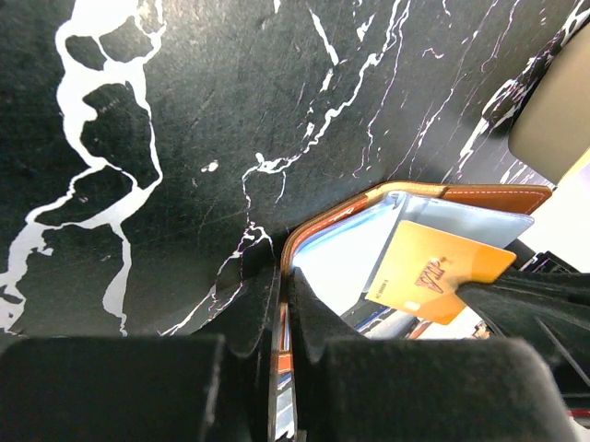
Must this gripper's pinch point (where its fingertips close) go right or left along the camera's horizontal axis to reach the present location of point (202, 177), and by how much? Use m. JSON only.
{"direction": "left", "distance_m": 0.020}

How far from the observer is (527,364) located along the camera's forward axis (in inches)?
1.29

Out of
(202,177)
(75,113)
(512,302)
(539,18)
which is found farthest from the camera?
(512,302)

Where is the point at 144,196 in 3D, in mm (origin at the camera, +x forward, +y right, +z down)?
(84, -34, -6)

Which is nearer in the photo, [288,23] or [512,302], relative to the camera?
[288,23]

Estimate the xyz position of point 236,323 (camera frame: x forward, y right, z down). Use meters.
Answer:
(0.084, -0.012, 0.023)

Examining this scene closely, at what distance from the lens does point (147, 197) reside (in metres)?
0.085

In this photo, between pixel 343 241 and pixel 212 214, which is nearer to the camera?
pixel 212 214

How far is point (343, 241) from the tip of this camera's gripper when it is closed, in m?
0.030

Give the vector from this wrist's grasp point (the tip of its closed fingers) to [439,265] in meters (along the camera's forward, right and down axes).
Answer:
(0.042, 0.082, 0.004)

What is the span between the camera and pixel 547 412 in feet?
0.098

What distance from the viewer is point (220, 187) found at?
3.89 inches

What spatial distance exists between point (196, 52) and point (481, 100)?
0.152 m

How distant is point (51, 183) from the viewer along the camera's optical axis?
0.068 meters

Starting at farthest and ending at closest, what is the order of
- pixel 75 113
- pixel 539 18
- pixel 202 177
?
pixel 539 18 > pixel 202 177 > pixel 75 113

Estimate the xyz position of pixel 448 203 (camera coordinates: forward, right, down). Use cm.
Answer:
(16.7, 7.4, -1.0)

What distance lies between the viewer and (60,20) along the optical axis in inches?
2.05

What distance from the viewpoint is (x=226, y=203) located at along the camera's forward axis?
0.105 m

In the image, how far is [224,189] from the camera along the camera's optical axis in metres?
0.100

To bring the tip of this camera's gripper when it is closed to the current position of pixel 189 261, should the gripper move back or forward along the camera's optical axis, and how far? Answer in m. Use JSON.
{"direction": "back", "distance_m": 0.036}

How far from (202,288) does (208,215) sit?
0.037 meters

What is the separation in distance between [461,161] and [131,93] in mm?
201

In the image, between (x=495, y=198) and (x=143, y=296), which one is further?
(x=495, y=198)

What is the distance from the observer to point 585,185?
65.0 cm

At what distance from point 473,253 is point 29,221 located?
0.591 feet

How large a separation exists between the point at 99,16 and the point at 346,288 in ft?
0.569

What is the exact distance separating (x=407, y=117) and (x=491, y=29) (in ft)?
0.140
